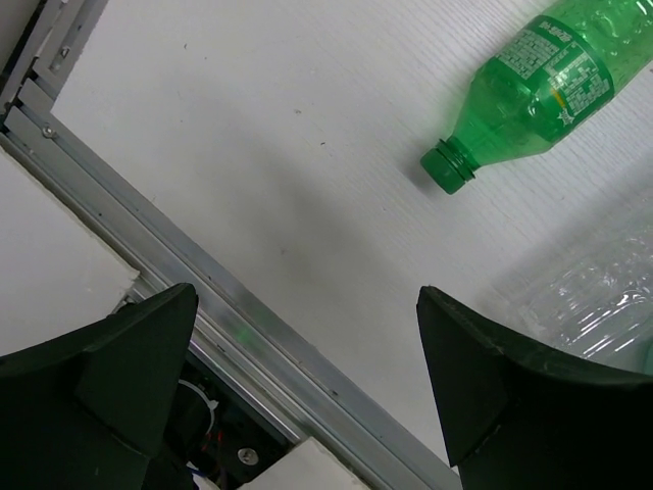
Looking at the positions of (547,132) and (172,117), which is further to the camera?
(172,117)

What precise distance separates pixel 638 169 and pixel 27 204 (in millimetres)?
462

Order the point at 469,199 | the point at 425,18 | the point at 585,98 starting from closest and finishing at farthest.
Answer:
the point at 585,98, the point at 425,18, the point at 469,199

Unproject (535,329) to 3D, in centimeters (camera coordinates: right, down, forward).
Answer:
(16.0, 5.9, 29.4)

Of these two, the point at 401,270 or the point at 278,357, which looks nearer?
the point at 401,270

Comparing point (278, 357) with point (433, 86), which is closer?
point (433, 86)

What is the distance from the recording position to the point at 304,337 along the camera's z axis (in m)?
0.333

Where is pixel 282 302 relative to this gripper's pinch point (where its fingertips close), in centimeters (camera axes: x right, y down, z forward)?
(-2.5, 2.7, 17.8)

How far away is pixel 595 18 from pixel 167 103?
0.268 metres

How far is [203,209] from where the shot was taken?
0.317 metres

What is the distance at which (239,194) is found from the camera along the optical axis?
0.308 m

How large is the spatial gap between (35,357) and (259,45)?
254 millimetres

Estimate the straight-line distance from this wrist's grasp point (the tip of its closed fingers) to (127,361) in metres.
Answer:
0.067

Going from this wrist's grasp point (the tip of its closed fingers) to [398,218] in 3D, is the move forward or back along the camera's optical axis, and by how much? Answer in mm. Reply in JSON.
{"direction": "forward", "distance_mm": 141}

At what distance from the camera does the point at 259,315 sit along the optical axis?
346 millimetres

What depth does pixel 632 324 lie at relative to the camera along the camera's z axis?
0.916 ft

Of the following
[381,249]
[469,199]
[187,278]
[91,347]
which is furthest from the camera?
[187,278]

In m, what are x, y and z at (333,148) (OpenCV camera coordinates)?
(0.010, -0.071, 0.285)

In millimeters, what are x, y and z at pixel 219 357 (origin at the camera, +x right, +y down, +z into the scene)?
(-91, 100, 367)

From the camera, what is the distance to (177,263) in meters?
0.352

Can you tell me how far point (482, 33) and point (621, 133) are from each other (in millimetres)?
108

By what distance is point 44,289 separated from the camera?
0.362 metres

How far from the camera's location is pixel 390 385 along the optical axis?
33.1 centimetres

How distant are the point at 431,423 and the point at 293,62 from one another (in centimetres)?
30.1

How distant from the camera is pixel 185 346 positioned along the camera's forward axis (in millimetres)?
141

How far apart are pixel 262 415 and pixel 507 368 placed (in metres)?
0.330

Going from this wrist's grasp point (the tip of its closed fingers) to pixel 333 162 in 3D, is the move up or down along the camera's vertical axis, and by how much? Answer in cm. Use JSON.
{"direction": "up", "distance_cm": 7.8}
